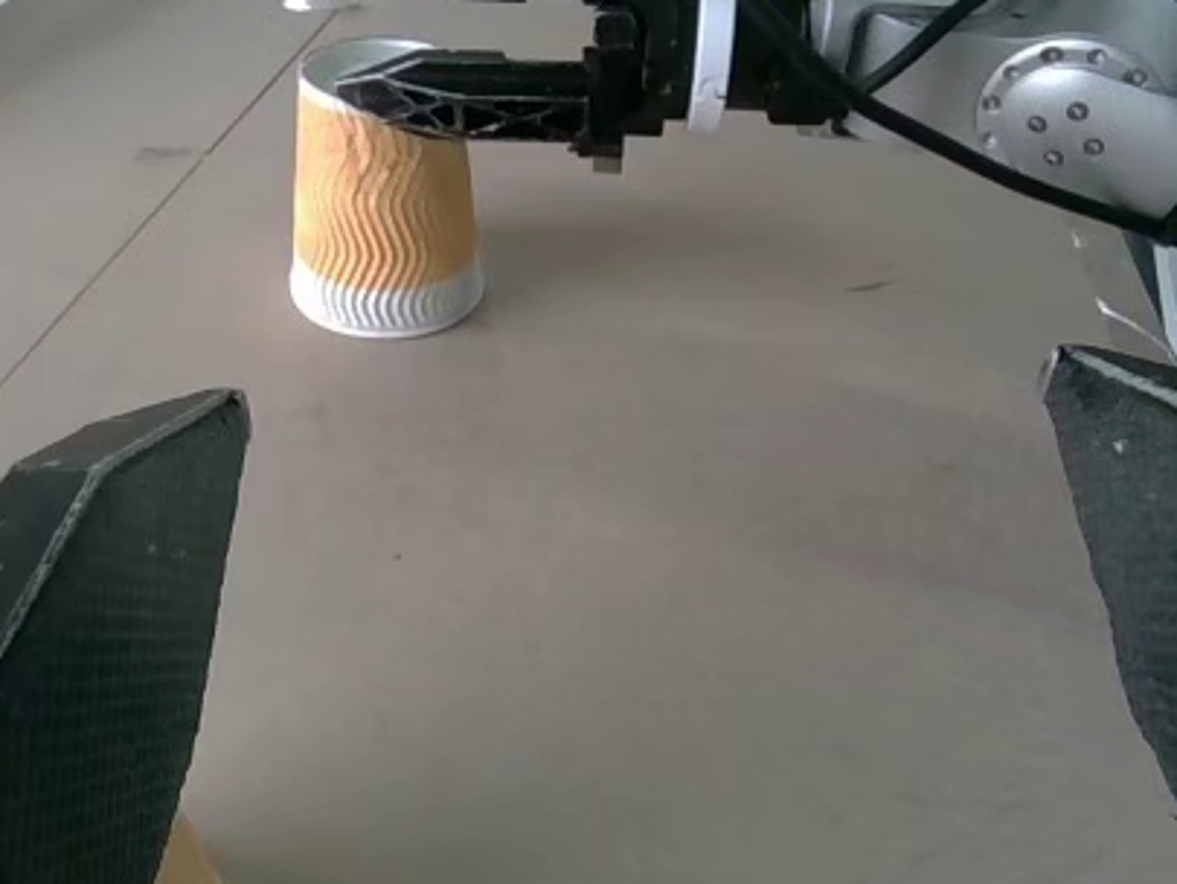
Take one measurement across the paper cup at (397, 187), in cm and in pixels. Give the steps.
Actual size: about 5.6 cm
Edges: (297, 187), (469, 187)
Apparent size = 469 - 297 = 172 px
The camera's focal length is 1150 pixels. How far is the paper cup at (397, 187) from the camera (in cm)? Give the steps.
Distance = focal length * actual size / apparent size = 1150 * 5.6 / 172 = 37.4 cm
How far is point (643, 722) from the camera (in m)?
0.283
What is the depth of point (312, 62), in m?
0.366
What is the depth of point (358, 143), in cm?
36.0
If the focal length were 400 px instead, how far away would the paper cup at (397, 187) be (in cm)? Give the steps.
Distance = focal length * actual size / apparent size = 400 * 5.6 / 172 = 13.0 cm
